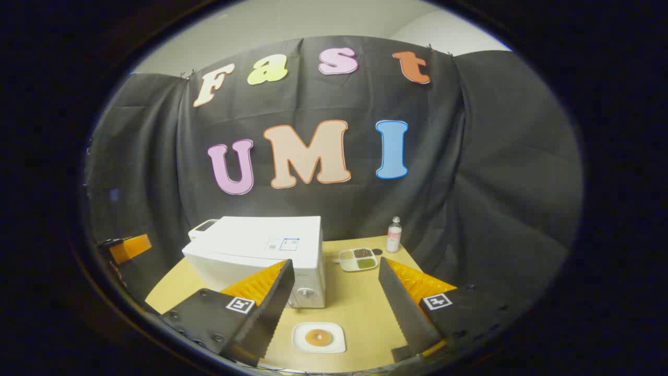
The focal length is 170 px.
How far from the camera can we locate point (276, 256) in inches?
14.99

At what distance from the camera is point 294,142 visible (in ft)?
2.24

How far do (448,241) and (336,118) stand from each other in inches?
38.83

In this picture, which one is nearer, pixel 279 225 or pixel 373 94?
pixel 279 225

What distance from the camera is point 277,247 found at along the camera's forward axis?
420 millimetres

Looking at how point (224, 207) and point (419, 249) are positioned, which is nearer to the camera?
point (224, 207)

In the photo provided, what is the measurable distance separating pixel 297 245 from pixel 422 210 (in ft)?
2.30

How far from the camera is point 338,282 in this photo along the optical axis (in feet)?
1.82

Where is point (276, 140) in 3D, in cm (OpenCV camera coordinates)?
(-25.4, -26.2, 67.4)

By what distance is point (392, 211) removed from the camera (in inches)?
31.74

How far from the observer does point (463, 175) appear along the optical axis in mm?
702

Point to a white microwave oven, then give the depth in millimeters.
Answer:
(261, 250), 404 millimeters

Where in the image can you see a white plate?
(319, 337)

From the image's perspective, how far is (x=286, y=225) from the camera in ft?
1.80

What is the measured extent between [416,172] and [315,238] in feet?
1.97

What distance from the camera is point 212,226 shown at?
1.671 feet

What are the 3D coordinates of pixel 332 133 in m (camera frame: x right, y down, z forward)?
(-0.010, -0.289, 0.680)

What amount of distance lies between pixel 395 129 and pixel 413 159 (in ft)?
0.61

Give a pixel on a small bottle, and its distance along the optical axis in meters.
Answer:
(394, 235), 0.679 meters

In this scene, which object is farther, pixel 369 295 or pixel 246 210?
pixel 246 210

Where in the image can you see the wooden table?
[355,297]

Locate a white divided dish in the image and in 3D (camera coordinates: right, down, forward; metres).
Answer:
(358, 258), at (0.104, 0.328, 0.681)
